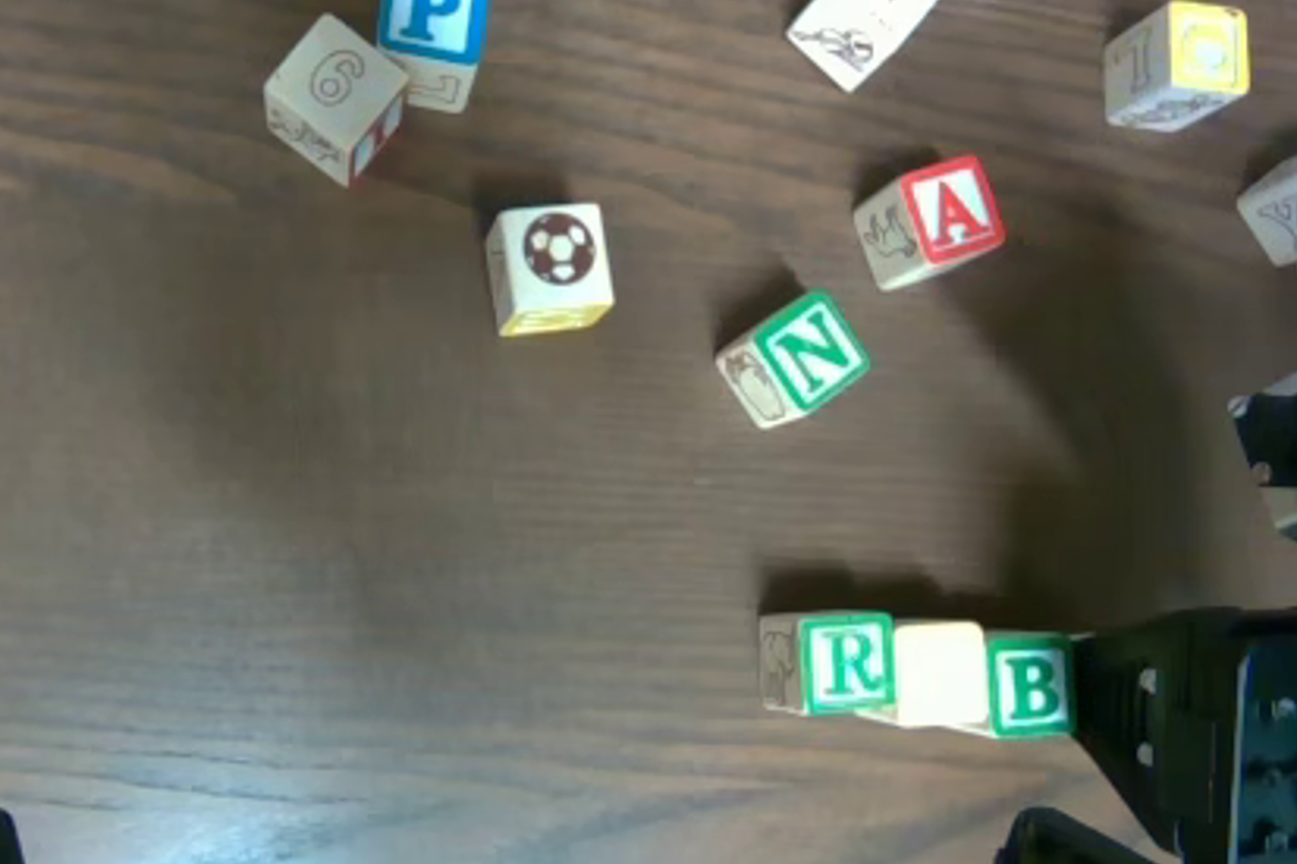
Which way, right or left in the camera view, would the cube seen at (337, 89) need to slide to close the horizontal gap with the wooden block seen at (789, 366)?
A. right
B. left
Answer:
A
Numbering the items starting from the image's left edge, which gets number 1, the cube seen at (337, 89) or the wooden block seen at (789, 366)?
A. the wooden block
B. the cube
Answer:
B
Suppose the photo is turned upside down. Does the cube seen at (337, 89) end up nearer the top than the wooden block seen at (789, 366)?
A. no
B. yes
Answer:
A
